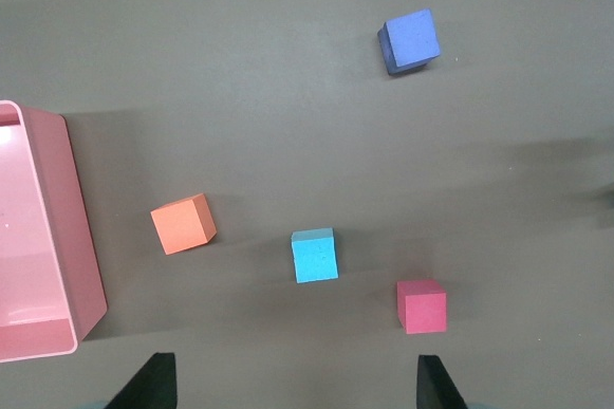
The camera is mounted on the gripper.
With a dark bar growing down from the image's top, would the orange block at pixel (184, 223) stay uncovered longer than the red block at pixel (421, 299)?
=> no
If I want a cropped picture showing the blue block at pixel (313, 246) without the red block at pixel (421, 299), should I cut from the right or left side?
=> right
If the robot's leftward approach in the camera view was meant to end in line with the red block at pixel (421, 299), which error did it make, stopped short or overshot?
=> overshot
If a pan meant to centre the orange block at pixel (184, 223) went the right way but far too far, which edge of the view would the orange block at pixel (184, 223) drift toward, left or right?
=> right
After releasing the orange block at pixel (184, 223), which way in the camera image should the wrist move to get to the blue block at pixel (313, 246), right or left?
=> right
